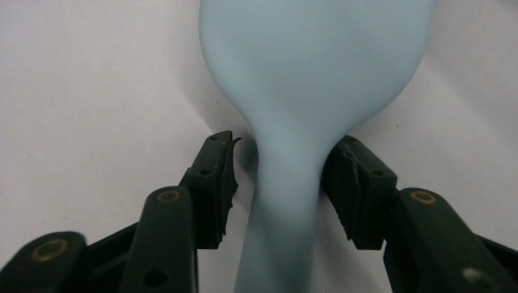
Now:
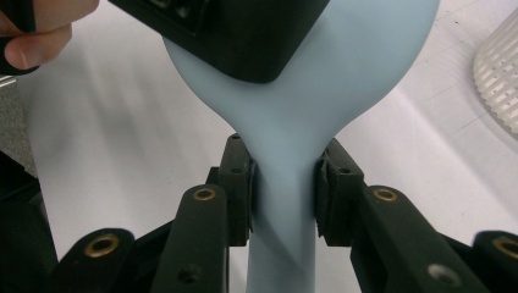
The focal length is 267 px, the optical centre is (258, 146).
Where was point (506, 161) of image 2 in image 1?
[477, 23]
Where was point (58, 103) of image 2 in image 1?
out of view
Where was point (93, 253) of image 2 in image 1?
on the gripper
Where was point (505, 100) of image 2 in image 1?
out of view
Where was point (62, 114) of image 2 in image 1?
out of view
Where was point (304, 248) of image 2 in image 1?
moved
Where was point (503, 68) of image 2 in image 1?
out of view
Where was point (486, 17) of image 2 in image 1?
out of view
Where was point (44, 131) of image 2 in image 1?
out of view
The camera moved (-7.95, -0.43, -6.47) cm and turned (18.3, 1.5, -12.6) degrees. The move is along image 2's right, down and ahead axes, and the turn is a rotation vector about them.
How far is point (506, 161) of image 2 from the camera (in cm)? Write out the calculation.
Match in image 1: (477, 23)
Lens distortion: small
Without the rotation = (477, 23) rotated by (-18.3, -1.5, 12.6) degrees = (464, 161)
Parallax in x = 464 - 506 = -42 px
Pixels from centre = 464 - 258 = 206 px
Depth = (focal length * move right - pixels from centre * move ahead) / parallax = (267 * (-7.95) - 206 * (-6.47)) / (-42) = (-2122.65 - (-1332.82)) / (-42) = -789.83 / (-42) = 18.8 cm
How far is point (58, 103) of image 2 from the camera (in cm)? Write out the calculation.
Match in image 1: out of view, so can't triangulate
Depth by eye ~ 19.6 cm
